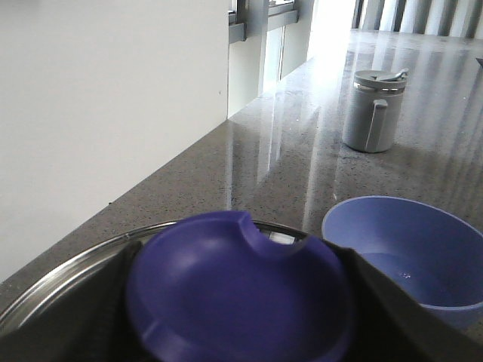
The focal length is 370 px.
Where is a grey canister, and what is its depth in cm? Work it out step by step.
Position in the image: (378, 92)
Opposite edges: (365, 151), (382, 71)
Size in the image = sqrt((382 - 365)^2 + (151 - 71)^2) = 82 px
Actual size: about 14.0 cm
Depth = focal length * actual size / size in the image = 370 * 14.0 / 82 = 63.2 cm
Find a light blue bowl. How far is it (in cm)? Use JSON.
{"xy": [425, 248], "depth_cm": 37.7}
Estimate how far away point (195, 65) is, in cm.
58.8
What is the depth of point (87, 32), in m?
0.374
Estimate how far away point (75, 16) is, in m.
0.356
